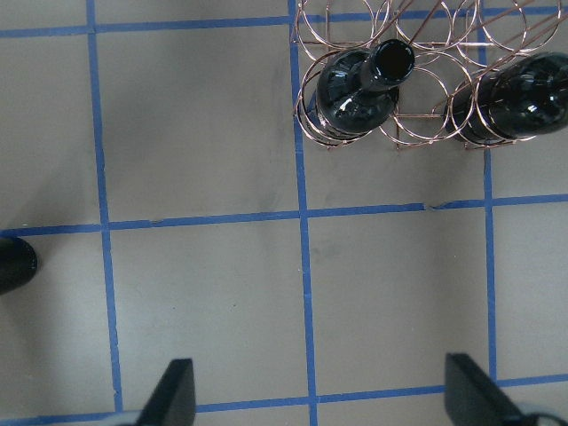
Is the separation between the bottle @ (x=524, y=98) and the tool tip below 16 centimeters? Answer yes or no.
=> No.
